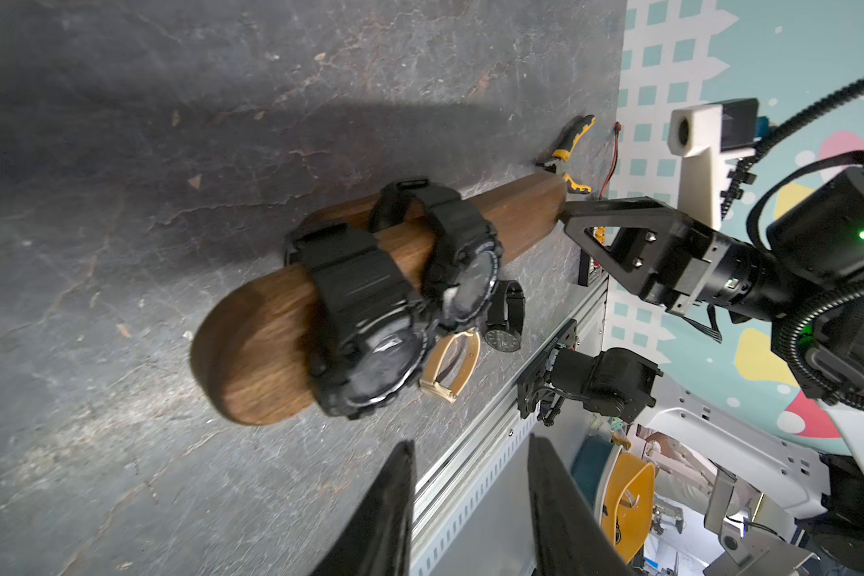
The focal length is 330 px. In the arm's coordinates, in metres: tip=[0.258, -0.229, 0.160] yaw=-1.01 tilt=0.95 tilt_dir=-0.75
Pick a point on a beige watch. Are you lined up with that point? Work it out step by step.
Beige watch: pixel (433, 384)
Going straight down, the gripper lands at: (374, 401)
Error right in the image ≈ 0.112 m
Error up in the image ≈ -0.080 m, ignoring height (the point only appears above the landing spot because of the viewpoint)
Image right, in the arm's axes = (cos(yaw), sin(yaw)) = (cos(-1.01), sin(-1.01)) = (0.532, -0.847)
Image up, in the arm's axes = (-sin(yaw), cos(yaw)) = (0.847, 0.532)
Move = error right × image right + error up × image up = 0.112 × (0.532, -0.847) + (-0.080) × (0.847, 0.532) = (-0.008, -0.137) m
Goal = tip + move = (0.258, -0.229) + (-0.008, -0.137) = (0.250, -0.366) m
Length of the move = √((-0.008)² + (-0.137)²) = 0.137 m
Lined up (within 0.02 m)? 0.137 ≥ 0.02, so no
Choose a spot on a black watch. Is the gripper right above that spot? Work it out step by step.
Black watch: pixel (377, 335)
Going straight down, the gripper lands at: (374, 401)
Error right in the image ≈ -0.001 m
Error up in the image ≈ 0.027 m
Image right, in the arm's axes = (cos(yaw), sin(yaw)) = (cos(-1.01), sin(-1.01)) = (0.532, -0.847)
Image up, in the arm's axes = (-sin(yaw), cos(yaw)) = (0.847, 0.532)
Move = error right × image right + error up × image up = -0.001 × (0.532, -0.847) + 0.027 × (0.847, 0.532) = (0.022, 0.015) m
Goal = tip + move = (0.258, -0.229) + (0.022, 0.015) = (0.280, -0.214) m
Length of the move = √(0.022² + 0.015²) = 0.027 m
Lined up (within 0.02 m)? 0.027 ≥ 0.02, so no
